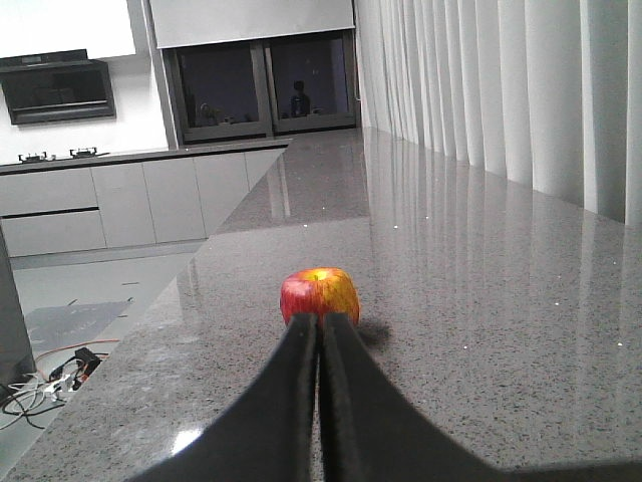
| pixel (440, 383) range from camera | 38 centimeters. |
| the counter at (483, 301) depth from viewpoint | 51 centimeters. |
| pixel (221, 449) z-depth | 7 centimeters. |
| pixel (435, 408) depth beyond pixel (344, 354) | 25 centimeters. |
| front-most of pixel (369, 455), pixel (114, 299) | Pixel (369, 455). |
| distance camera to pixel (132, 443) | 35 centimeters. |
